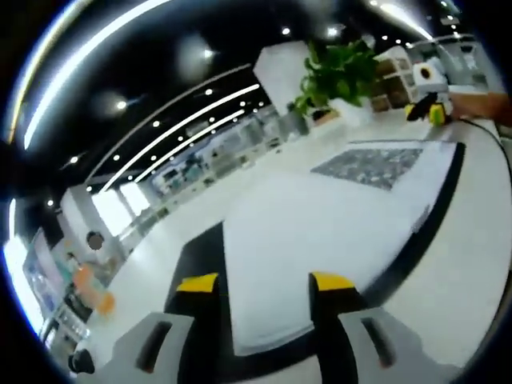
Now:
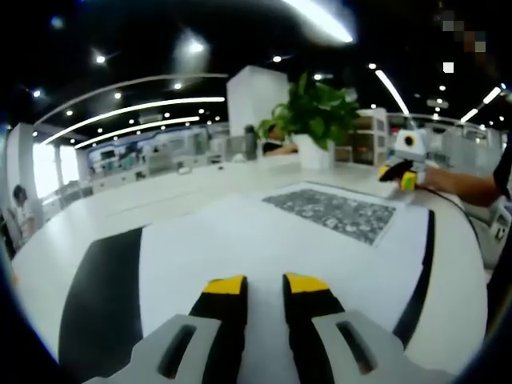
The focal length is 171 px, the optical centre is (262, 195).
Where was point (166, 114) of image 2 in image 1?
[211, 119]
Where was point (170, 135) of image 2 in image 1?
[223, 135]
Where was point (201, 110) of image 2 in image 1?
[242, 103]
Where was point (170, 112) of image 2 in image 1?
[213, 116]
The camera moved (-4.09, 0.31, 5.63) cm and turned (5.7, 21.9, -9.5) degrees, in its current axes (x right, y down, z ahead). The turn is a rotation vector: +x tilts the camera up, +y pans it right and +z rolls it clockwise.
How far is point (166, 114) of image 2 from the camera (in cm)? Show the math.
Match in image 1: (211, 119)
Lens distortion: too large to triangulate
Estimated depth ≈ 399.1 cm
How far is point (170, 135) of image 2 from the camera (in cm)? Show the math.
Match in image 1: (223, 135)
Lens distortion: too large to triangulate
Estimated depth ≈ 427.2 cm
